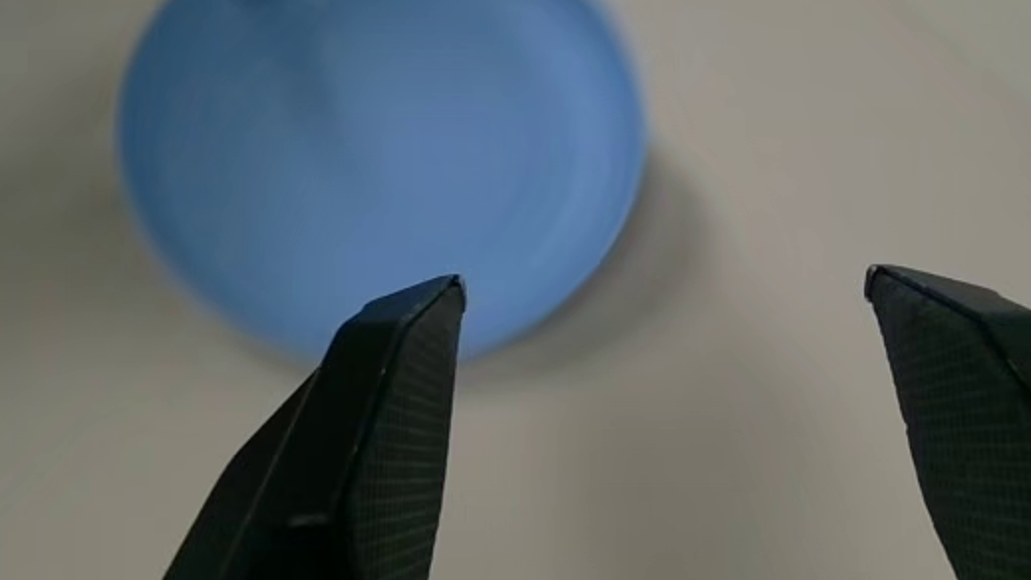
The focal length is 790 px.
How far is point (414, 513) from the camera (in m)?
0.077
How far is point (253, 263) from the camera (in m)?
0.266
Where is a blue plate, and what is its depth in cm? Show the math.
Position in the image: (382, 124)
Opposite edges: (118, 133), (646, 133)
Apparent span = 646 − 118 = 528 px
Physical span ≈ 18.4 cm
Distance from the camera = focal length × physical span ÷ apparent span = 790 × 18.4 ÷ 528 = 27.5 cm
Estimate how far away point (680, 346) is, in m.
0.296
